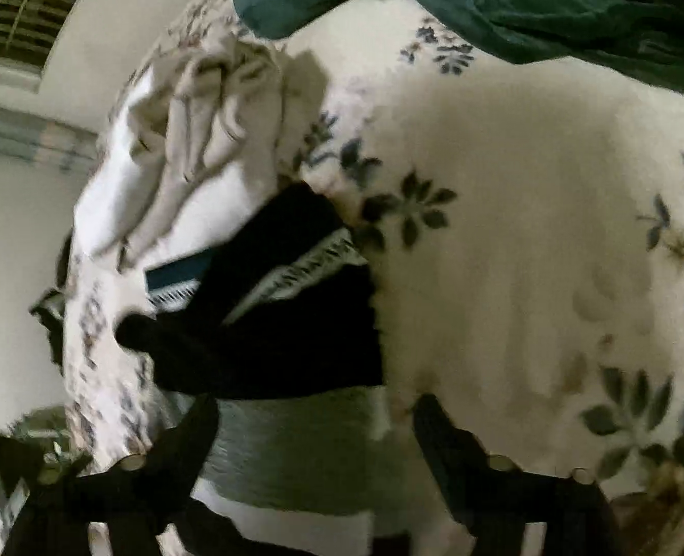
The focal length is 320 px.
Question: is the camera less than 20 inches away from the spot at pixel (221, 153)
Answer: Yes

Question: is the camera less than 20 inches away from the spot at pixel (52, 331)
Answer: No

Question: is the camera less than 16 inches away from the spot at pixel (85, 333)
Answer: No

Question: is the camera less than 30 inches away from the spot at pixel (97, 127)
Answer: No

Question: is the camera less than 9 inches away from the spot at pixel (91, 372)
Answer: No

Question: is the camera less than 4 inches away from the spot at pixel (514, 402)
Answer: No

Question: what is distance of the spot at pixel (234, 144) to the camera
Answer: 8.3 inches

